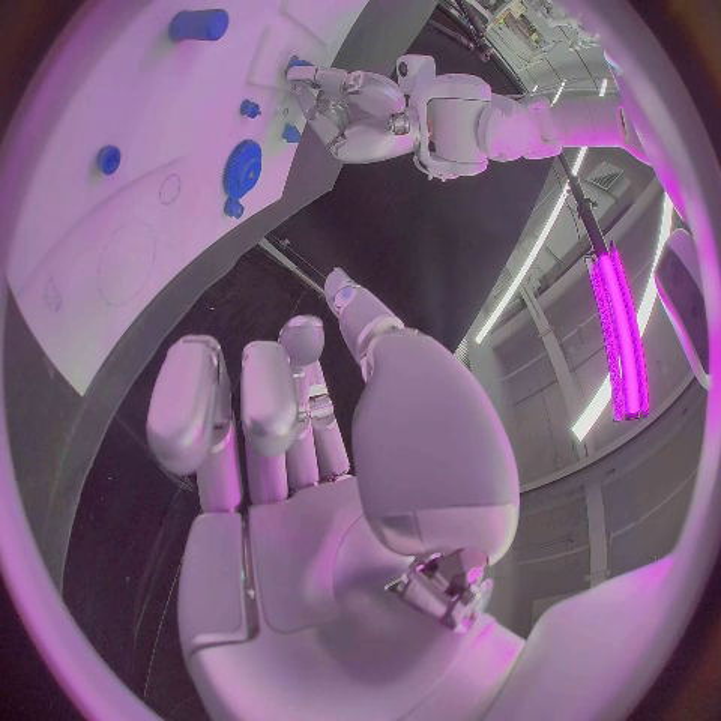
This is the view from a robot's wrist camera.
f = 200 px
Prompt: How far does the camera sit from point x=524, y=374?
1. 4.37 metres 2. 9.36 metres 3. 0.95 metres 4. 2.04 metres
Response: 4.

Prompt: Distance between point x=458, y=266 and point x=452, y=271 please
1. 0.01 metres 2. 0.04 metres 3. 0.02 metres
Response: 2.

Prompt: What's the straight distance from point x=524, y=374 over to point x=391, y=277?
1. 2.26 metres 2. 8.01 metres 3. 4.25 metres
Response: 1.

Prompt: distance camera point x=452, y=271
1. 1.89 metres 2. 3.38 metres 3. 0.60 metres 4. 1.06 metres
Response: 4.

Prompt: Next: point x=493, y=376 or point x=391, y=277, which is closer to the camera?
1. point x=493, y=376 2. point x=391, y=277
Response: 2.

Prompt: 1 metre: is point x=511, y=361 farther than that from the camera?
1. Yes 2. No
Response: 1.

Prompt: How far from point x=214, y=293 is point x=493, y=376?
1. 4.59 metres 2. 7.88 metres 3. 1.56 metres 4. 2.67 metres
Response: 4.

